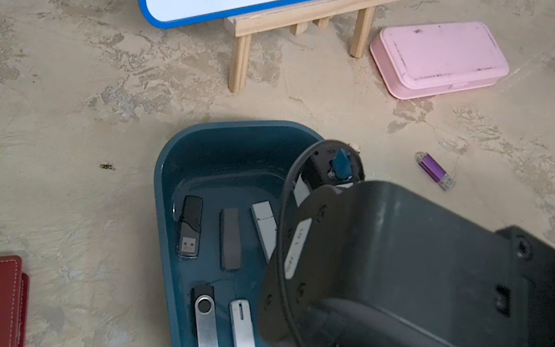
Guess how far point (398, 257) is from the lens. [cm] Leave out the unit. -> 8.9
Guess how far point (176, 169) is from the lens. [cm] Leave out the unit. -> 30.7
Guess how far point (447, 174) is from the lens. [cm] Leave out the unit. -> 44.9
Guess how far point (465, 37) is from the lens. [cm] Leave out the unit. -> 52.2
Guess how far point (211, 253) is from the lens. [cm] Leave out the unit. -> 31.7
